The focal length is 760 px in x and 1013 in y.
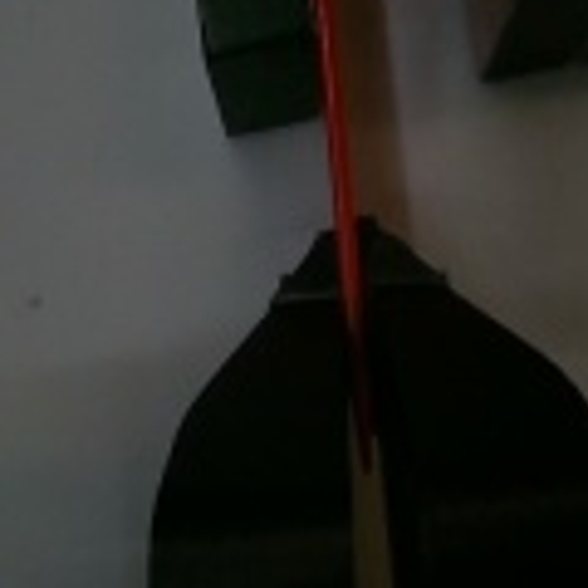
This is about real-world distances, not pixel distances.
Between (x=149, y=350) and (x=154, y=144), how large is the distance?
28mm

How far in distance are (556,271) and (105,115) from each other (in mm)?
85

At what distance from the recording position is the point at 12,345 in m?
0.14

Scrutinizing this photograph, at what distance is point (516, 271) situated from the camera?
135 millimetres

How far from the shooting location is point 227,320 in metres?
0.14

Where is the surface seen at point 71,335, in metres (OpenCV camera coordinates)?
(-0.039, 0.005, 0.137)

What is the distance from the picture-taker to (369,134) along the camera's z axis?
13.8 cm

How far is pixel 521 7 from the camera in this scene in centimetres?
11.3

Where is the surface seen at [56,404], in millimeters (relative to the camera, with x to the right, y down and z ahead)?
(-42, 14, 137)

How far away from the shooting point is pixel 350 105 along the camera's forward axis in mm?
138

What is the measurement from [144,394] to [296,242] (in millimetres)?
33

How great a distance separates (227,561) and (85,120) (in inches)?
3.34

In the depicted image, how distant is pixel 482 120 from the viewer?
13.7 cm

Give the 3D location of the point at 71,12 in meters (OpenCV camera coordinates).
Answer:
(-0.042, -0.040, 0.141)

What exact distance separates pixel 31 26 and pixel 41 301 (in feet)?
0.13

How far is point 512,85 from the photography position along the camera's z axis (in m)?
0.14

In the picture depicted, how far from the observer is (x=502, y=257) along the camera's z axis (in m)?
0.14

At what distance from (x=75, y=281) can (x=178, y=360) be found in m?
0.02
